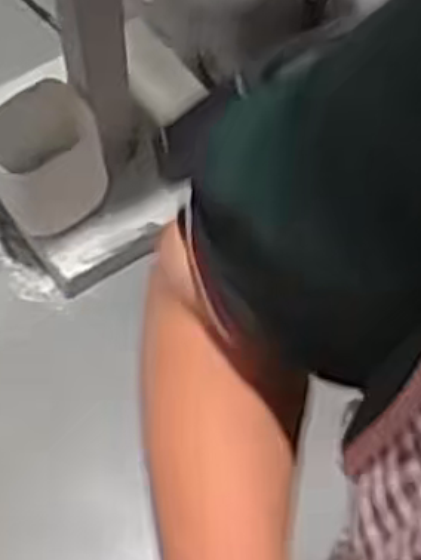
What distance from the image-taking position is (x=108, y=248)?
159.8 centimetres

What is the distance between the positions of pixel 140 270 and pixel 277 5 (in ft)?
2.184

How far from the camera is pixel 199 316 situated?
407 mm

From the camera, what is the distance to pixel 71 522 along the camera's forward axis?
1424 mm

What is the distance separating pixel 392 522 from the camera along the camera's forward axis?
332mm

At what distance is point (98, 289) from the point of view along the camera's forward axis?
159.2 centimetres

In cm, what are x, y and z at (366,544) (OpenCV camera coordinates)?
(5.6, 9.5, 34.8)

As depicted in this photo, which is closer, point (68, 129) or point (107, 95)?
point (68, 129)

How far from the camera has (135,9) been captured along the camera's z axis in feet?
6.357

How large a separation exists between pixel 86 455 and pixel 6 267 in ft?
1.178

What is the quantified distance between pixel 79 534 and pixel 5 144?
60.4 cm

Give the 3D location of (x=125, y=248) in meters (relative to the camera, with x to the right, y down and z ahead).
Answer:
(-0.142, -0.052, 1.604)

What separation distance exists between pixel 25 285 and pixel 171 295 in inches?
47.91

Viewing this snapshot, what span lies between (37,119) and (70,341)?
35.6 centimetres

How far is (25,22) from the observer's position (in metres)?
2.209

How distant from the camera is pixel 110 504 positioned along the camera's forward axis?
1444 mm

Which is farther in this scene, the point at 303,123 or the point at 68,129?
the point at 68,129

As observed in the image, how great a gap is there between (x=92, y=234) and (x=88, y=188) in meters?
0.076

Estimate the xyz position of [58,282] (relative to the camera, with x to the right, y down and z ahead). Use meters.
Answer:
(-0.251, 0.004, 1.590)

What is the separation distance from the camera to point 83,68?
165.1 centimetres

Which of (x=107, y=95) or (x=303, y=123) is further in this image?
(x=107, y=95)

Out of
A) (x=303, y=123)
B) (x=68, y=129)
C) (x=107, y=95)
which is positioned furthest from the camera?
(x=107, y=95)

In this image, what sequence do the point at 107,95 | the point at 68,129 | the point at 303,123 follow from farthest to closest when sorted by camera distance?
the point at 107,95, the point at 68,129, the point at 303,123
